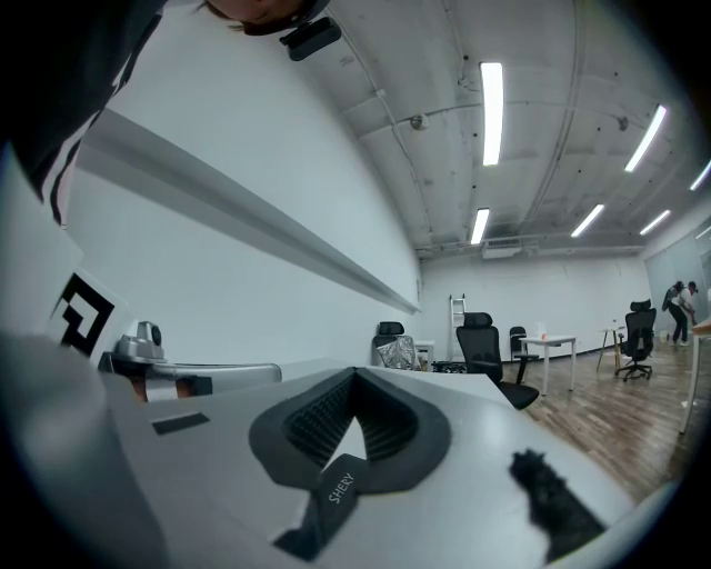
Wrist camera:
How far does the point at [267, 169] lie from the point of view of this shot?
About 0.65 m
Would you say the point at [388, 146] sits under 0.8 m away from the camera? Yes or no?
No
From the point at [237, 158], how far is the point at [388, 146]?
About 1.97 m
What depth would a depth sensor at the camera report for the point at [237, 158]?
About 0.51 m
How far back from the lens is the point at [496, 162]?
About 1.39 m
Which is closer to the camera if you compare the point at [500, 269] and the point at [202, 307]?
The point at [202, 307]
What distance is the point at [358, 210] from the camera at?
About 1.47 m
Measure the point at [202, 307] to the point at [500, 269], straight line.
About 5.65 m
